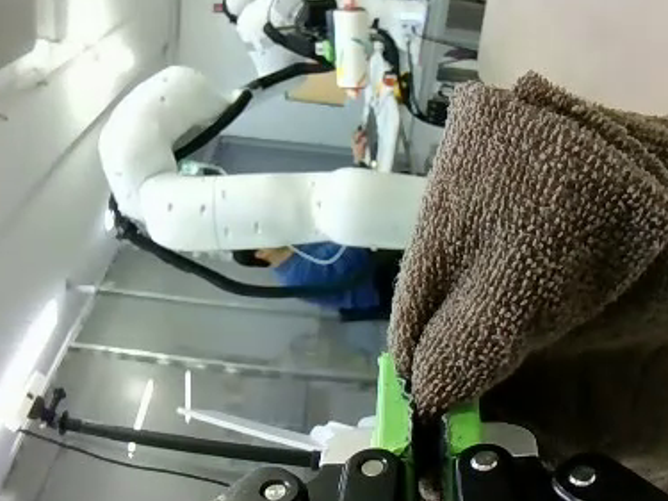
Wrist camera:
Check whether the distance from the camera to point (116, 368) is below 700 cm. yes
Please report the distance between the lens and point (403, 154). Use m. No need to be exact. Approximately 2.50 m.
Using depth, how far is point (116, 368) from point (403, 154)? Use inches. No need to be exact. Around 87 in.
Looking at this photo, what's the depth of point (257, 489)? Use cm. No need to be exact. The depth is 10 cm.
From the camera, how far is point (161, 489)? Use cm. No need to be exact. Its depth is about 334 cm.
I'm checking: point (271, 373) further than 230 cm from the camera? yes
